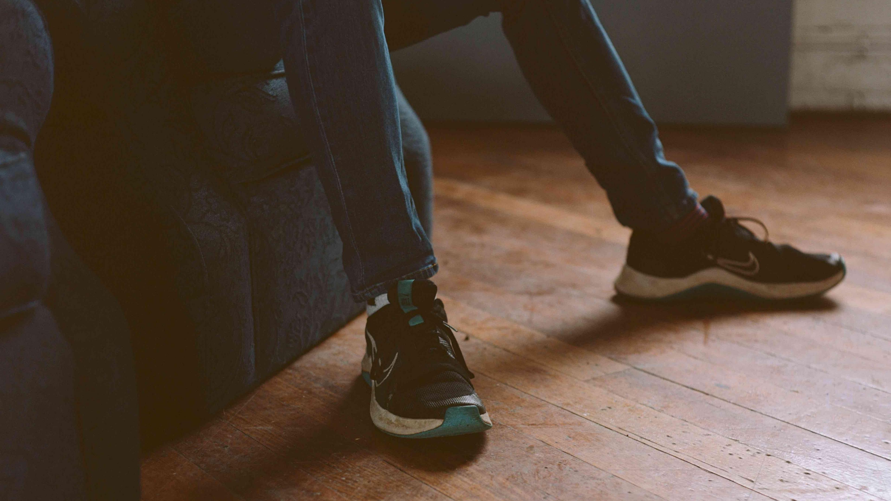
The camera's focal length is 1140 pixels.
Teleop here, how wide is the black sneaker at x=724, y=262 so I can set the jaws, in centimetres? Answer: about 11.1 cm
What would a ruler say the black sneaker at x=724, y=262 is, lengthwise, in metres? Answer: about 0.302 m
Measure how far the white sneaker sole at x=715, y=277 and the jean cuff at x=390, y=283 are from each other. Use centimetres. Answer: about 56.0 cm
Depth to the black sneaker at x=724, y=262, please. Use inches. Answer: about 62.2 in
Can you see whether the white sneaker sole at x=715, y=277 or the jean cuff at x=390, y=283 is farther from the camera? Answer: the white sneaker sole
